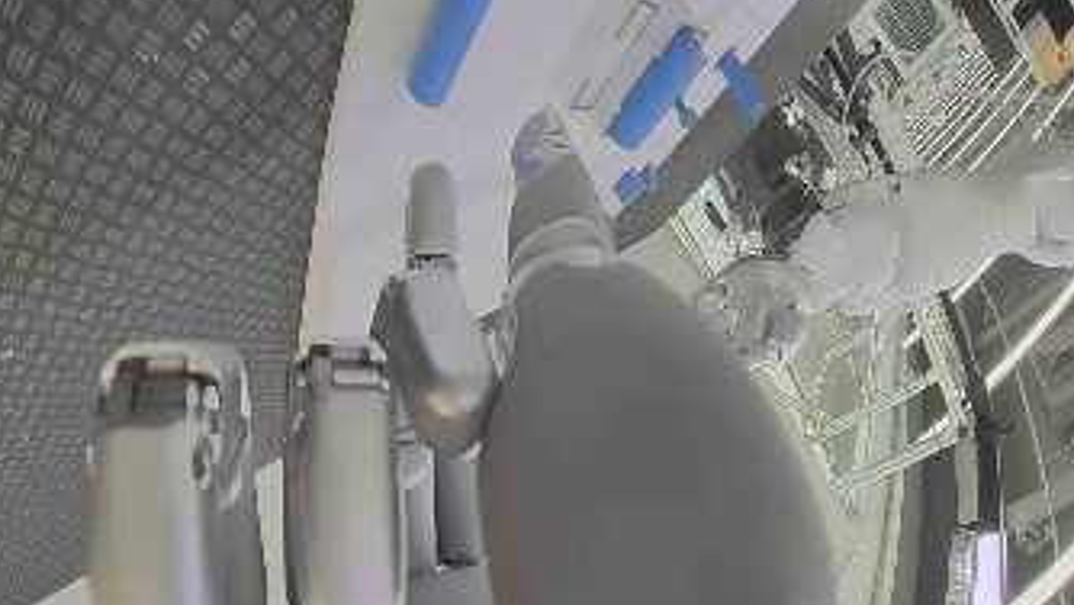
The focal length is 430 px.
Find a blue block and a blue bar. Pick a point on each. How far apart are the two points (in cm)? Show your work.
Blue block: pixel (657, 82), depth: about 20.2 cm
Blue bar: pixel (464, 4), depth: about 11.0 cm
Difference in the image plane: about 9.3 cm
Depth difference = 20.2 - 11.0 = 9.2 cm
Total distance = sqrt(difference in the image plane^2 + depth difference^2) = sqrt(9.3^2 + 9.2^2) = 13.1 cm
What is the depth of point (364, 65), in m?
0.125
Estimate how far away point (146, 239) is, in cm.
11.7
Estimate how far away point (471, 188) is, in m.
0.226
